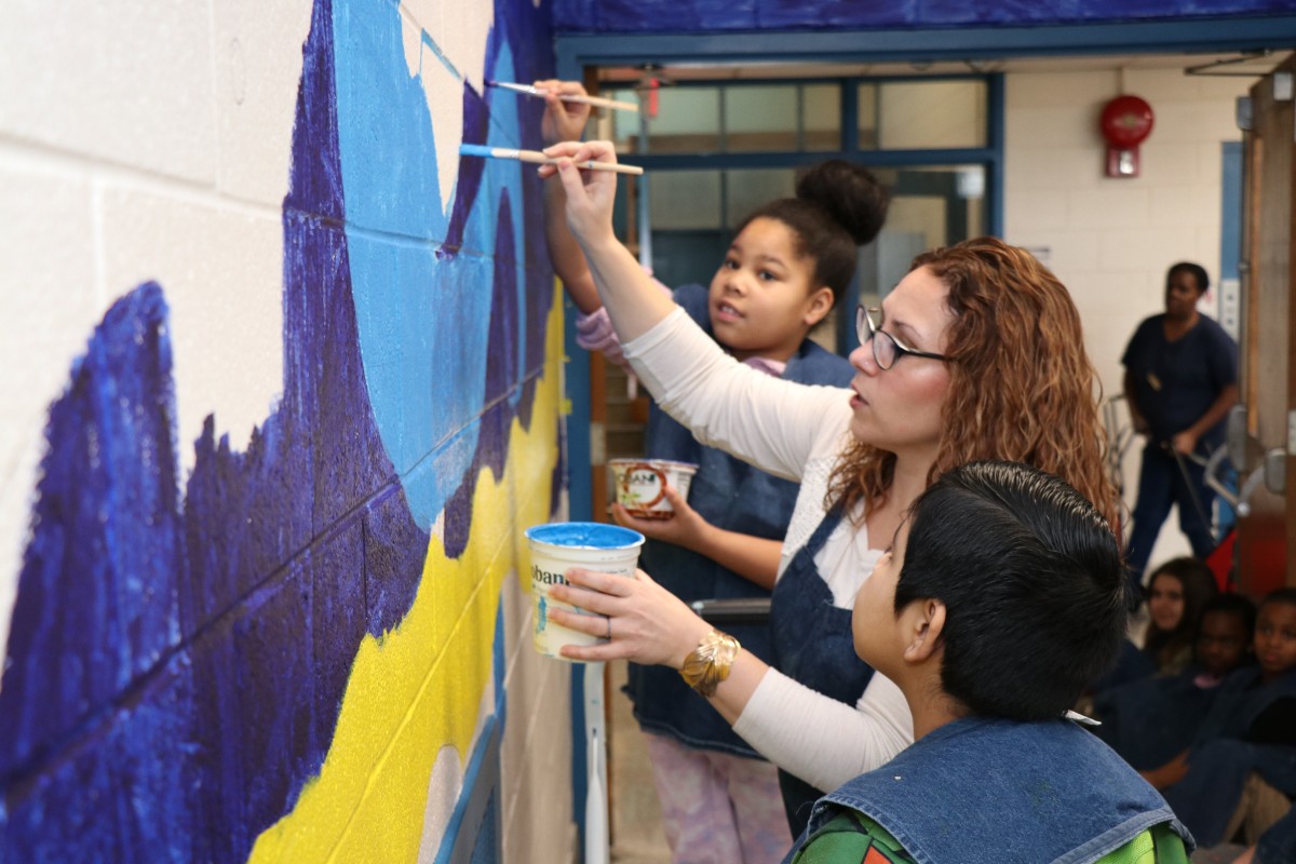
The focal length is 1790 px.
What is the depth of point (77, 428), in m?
0.997
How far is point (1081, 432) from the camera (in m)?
1.837
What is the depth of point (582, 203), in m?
1.874
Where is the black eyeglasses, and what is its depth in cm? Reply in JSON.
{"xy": [883, 341], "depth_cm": 187.4}
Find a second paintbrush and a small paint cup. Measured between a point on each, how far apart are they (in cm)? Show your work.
Second paintbrush: at (542, 158), depth ≈ 175.7 cm
Small paint cup: at (565, 557), depth ≈ 165.7 cm
Difference across the image ≈ 38.6 cm
Depth difference = 175.7 - 165.7 = 10.0 cm
Total distance = sqrt(difference across the image^2 + depth difference^2) = sqrt(38.6^2 + 10.0^2) = 39.9 cm
